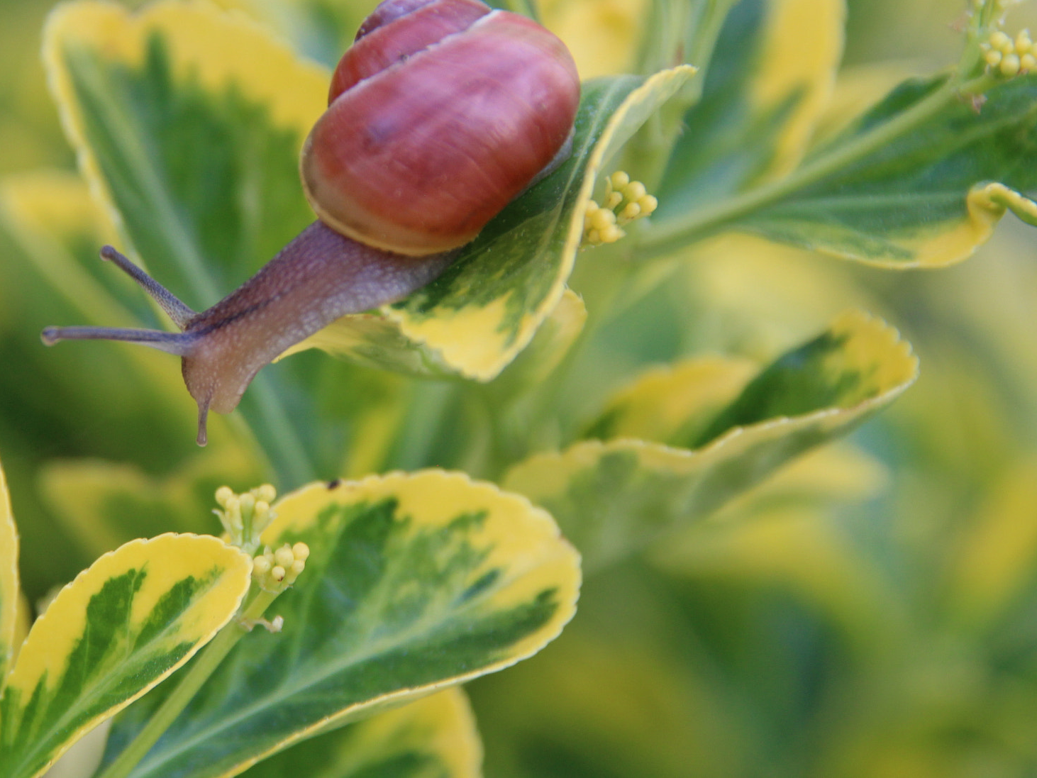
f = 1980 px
Input: Along the viewing direction, how far away is the green stem located at (805, 173)? [centimetres]
Output: ~14.5 cm
Input: distance camera the point at (782, 6)
[centimetres]
Output: ~17.5 cm
Input: Work out how far the point at (89, 95) is from the green stem located at (805, 173). [centimetres]
Output: ~5.8 cm
Input: For this image, determine the depth of the point at (948, 227). [centimetres]
Output: ~13.8 cm
Input: What is the distance between the camera and the point at (89, 95)? [centimetres]
Output: ~16.3 cm
Input: How far does the point at (218, 569) lie from the point of view of this shot? [centimetres]
Output: ~13.0 cm
Input: What distance separates the point at (948, 227) from the point at (218, 569)? [centimetres]
Output: ~5.6 cm
